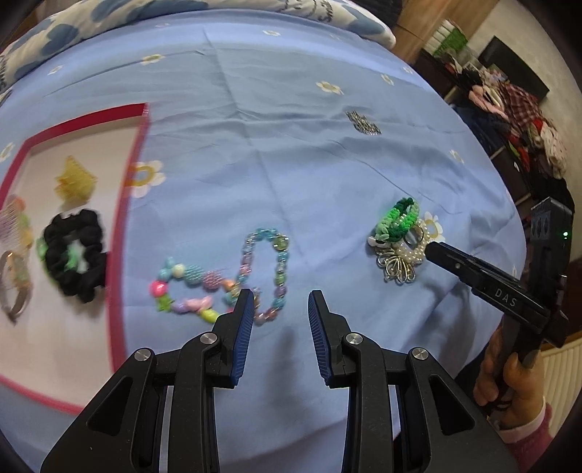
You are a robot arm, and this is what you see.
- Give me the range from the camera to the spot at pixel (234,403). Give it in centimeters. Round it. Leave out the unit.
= 12
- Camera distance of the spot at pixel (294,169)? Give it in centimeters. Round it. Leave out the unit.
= 22
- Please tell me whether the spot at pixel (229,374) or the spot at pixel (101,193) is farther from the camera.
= spot at pixel (101,193)
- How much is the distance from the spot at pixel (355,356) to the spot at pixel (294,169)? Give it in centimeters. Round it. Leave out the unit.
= 19
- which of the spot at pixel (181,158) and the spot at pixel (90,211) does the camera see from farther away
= spot at pixel (181,158)
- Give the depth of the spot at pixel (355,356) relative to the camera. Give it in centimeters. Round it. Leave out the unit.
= 7
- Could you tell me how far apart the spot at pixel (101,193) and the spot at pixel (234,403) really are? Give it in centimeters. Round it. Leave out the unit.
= 21
